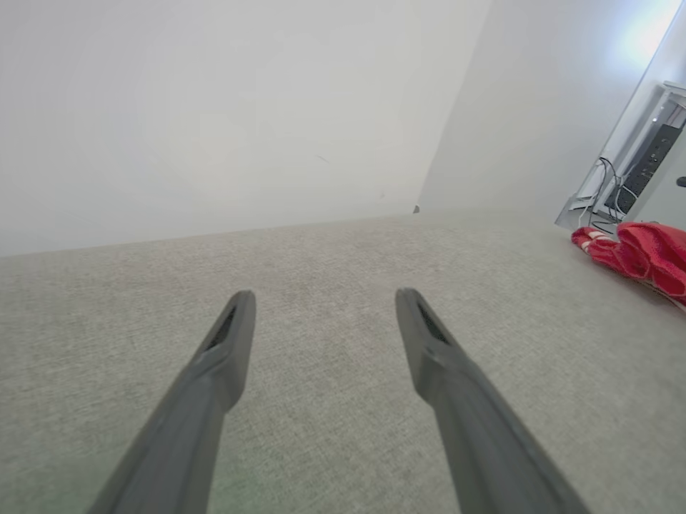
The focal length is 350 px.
[request] depth of the point at [141, 333]
[reply] Approx. 16.7 cm.
[request] depth of the point at [441, 478]
[reply] Approx. 13.8 cm.
[request] depth of the point at [81, 360]
[reply] Approx. 14.7 cm.
[request] depth of the point at [361, 412]
[reply] Approx. 15.5 cm.
[request] depth of the point at [274, 43]
[reply] Approx. 38.9 cm.
[request] depth of the point at [480, 293]
[reply] Approx. 27.3 cm.
